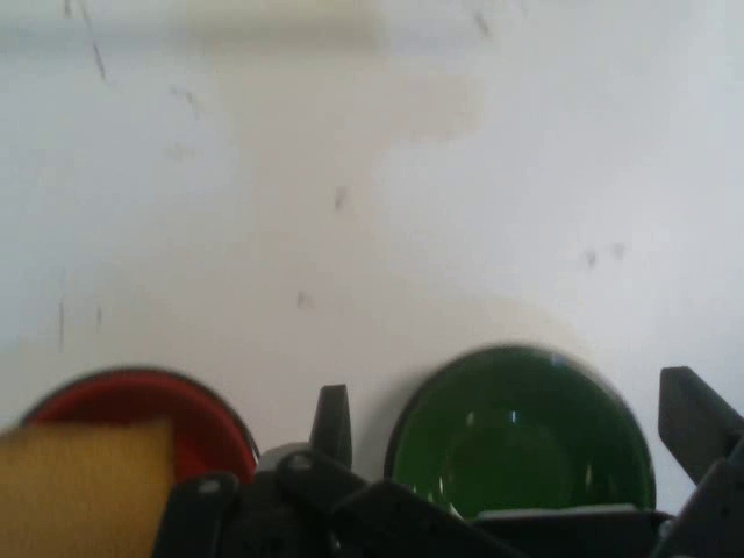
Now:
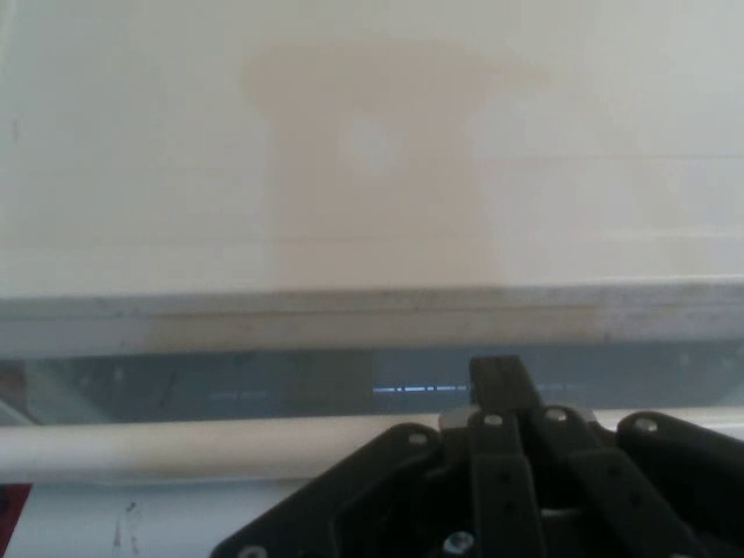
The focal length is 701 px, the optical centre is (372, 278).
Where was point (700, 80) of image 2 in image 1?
out of view
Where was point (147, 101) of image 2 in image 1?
out of view
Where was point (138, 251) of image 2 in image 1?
out of view
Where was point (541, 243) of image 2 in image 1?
out of view
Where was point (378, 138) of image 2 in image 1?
out of view
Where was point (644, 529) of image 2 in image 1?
on the gripper
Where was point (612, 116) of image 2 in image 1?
out of view
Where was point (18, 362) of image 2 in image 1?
out of view
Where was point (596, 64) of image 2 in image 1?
out of view
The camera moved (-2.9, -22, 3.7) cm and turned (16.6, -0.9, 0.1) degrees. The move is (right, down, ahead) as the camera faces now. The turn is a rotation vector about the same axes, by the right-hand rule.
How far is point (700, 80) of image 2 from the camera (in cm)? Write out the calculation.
In image 1: out of view, so can't triangulate
Estimated depth ≈ 30.2 cm
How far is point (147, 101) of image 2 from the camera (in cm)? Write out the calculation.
In image 1: out of view, so can't triangulate
Estimated depth ≈ 28.7 cm
